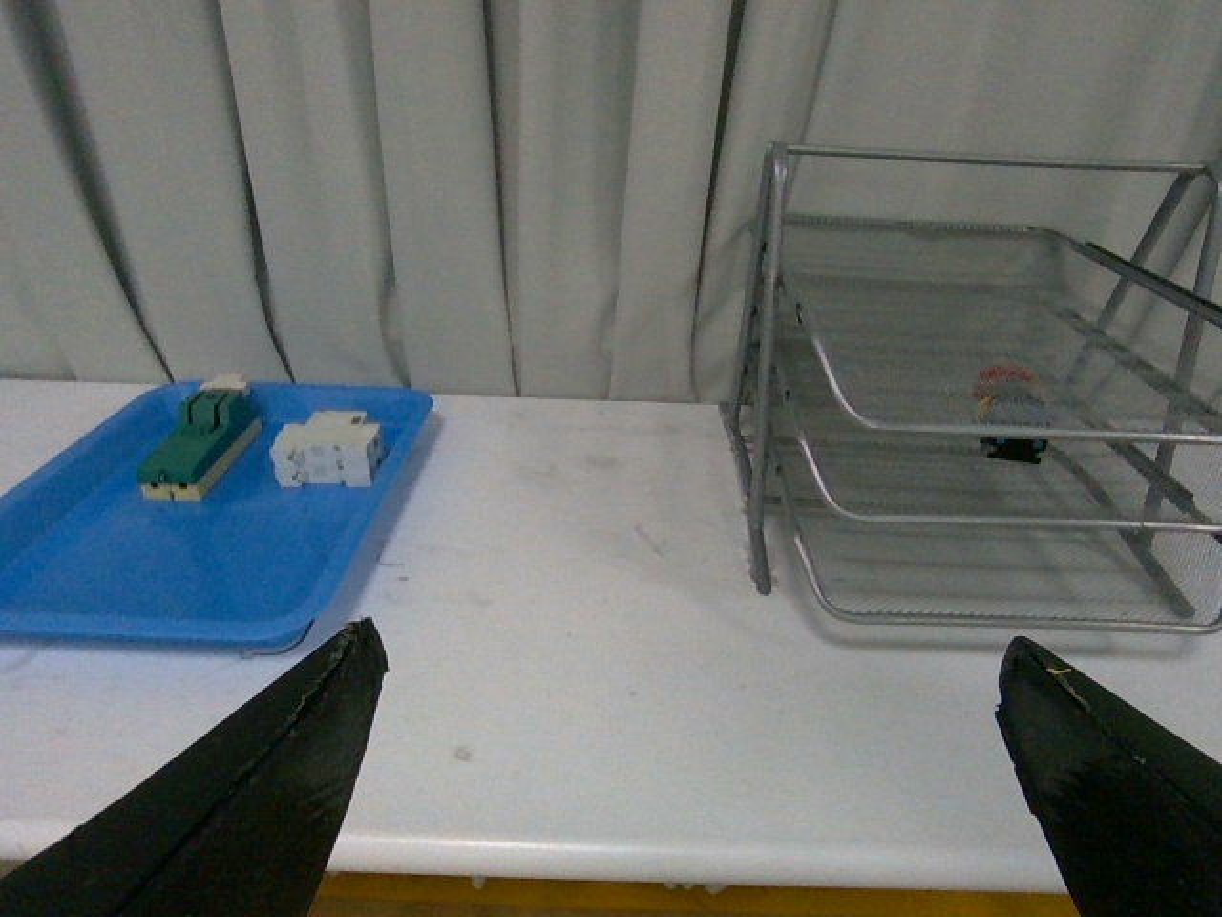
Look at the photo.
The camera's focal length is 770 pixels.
Prompt: Would the white block near (327,451) go between two walls 10 centimetres apart? Reply YES or NO.
Response: YES

Prompt: Which one is closer up, the rack near (764,383) or the green block near (197,440)?
Response: the rack

